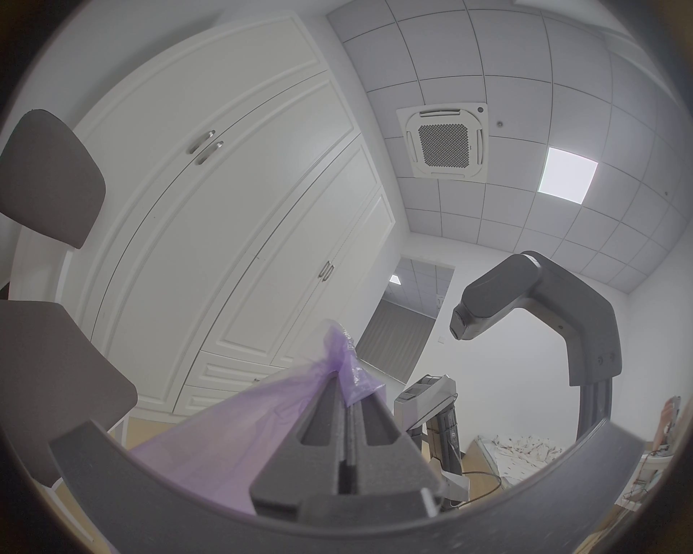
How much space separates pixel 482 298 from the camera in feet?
0.443

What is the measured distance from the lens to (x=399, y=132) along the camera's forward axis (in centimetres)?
178.7

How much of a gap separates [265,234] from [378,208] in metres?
0.851

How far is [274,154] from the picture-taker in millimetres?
614

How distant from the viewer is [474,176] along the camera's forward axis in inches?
67.09

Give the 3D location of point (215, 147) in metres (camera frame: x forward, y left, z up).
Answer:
(0.445, 0.418, 0.416)

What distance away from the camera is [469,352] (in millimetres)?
2046

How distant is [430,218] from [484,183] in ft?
3.700

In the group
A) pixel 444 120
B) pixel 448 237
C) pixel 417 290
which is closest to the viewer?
pixel 444 120

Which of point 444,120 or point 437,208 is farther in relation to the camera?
point 437,208

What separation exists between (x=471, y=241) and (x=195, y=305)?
338.9 cm

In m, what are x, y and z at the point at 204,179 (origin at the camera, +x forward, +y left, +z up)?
(0.462, 0.451, 0.311)

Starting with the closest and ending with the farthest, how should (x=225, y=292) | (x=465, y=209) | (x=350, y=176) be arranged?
(x=225, y=292) < (x=350, y=176) < (x=465, y=209)

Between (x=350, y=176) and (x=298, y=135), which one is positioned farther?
(x=350, y=176)

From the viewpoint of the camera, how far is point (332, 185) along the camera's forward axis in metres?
0.895

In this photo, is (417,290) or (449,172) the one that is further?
(417,290)

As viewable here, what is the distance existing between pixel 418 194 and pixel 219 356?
2.882 metres

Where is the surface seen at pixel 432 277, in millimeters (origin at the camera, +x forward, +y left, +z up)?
(4251, -2080, 5)

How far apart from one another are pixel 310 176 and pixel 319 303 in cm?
67.5

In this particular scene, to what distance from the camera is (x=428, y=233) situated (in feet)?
10.210

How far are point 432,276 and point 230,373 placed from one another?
439.0 centimetres

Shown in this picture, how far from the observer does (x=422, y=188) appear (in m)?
2.359

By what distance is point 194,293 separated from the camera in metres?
0.539
